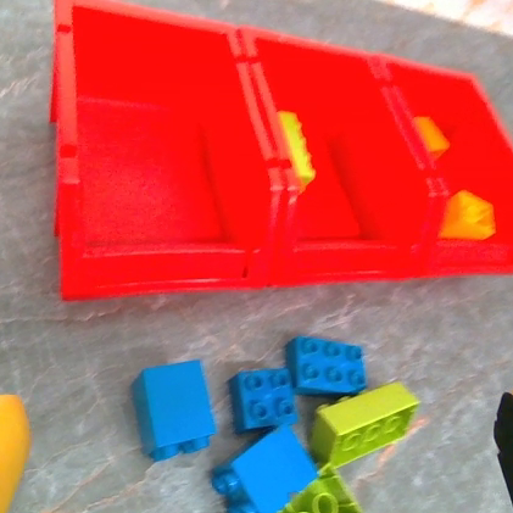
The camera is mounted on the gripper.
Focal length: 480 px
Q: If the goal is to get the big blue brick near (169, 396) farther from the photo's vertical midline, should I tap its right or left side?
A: right
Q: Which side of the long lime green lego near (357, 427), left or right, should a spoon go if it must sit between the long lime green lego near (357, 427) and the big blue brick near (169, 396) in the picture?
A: left
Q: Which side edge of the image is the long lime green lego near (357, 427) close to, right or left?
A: right
